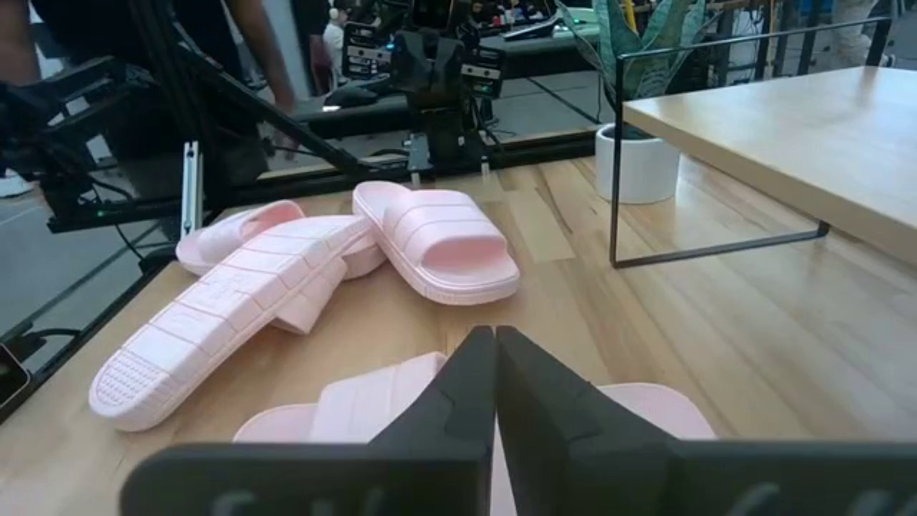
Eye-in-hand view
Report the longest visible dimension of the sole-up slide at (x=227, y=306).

23.1 cm

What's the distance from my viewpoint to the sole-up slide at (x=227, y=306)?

35.0 cm

